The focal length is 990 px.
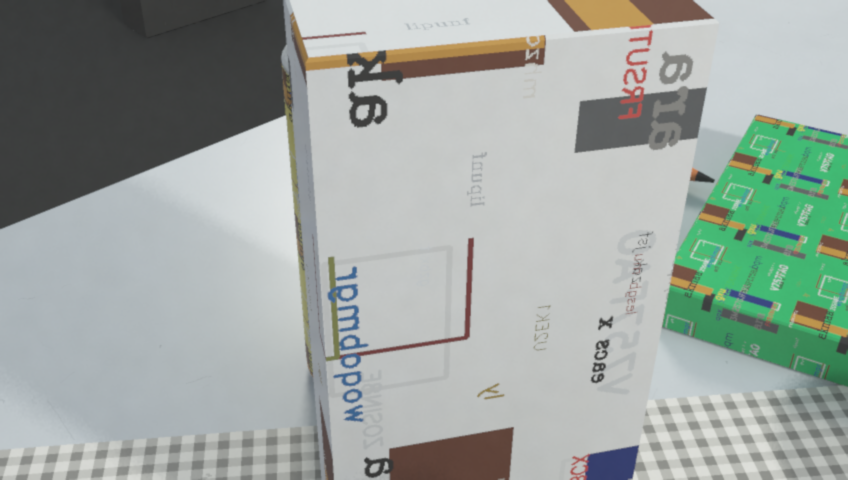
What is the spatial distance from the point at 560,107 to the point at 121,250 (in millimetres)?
280

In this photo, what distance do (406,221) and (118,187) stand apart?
0.973 feet

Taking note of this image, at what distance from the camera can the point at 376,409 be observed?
26.2cm

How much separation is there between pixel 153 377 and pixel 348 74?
21.3cm

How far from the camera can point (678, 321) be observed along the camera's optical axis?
0.40m

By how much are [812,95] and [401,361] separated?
40.7cm

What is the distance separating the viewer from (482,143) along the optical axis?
22.2 centimetres

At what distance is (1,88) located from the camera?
192.6 cm

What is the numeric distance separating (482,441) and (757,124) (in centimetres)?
29.0

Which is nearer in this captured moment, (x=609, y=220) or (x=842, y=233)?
(x=609, y=220)

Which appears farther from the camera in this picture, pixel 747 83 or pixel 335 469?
pixel 747 83

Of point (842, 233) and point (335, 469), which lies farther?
point (842, 233)

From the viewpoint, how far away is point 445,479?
0.28 metres

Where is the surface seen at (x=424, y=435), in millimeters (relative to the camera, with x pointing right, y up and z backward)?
(0, -54, -272)

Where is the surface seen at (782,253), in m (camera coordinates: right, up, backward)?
(0.148, -0.006, -0.410)

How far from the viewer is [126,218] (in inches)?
18.32

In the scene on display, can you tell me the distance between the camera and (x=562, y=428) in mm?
284

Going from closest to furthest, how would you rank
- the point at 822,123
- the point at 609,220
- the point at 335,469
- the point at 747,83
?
the point at 609,220
the point at 335,469
the point at 822,123
the point at 747,83

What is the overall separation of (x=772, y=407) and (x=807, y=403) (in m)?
0.01

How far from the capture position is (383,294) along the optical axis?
0.24 meters

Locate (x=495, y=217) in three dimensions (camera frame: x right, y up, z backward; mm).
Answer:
(17, 5, -235)

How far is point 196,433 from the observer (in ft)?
1.17

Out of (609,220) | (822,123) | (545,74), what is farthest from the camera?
(822,123)
